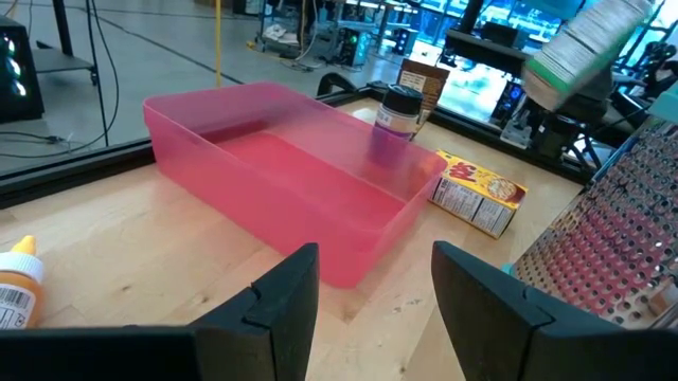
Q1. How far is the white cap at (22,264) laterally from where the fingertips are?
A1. The side offset from the fingertips to the white cap at (22,264) works out to 18.7 cm to the left.

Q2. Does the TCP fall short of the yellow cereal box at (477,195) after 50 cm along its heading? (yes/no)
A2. No

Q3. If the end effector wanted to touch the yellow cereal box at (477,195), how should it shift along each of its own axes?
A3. In the gripper's frame, the offset from the fingertips to the yellow cereal box at (477,195) is 13.6 cm to the right, 7.3 cm down and 25.3 cm forward.

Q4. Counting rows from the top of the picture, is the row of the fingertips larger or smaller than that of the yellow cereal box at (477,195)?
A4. The row number is larger for the fingertips.

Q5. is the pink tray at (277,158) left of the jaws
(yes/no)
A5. Yes

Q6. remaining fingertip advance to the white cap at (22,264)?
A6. The along-axis distance from the fingertips to the white cap at (22,264) works out to 6.6 cm.

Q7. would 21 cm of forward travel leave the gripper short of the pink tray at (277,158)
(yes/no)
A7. Yes

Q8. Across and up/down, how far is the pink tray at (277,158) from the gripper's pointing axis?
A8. To center the pink tray at (277,158) on the tool axis, the gripper moves 9.1 cm to the left and 4.6 cm down.

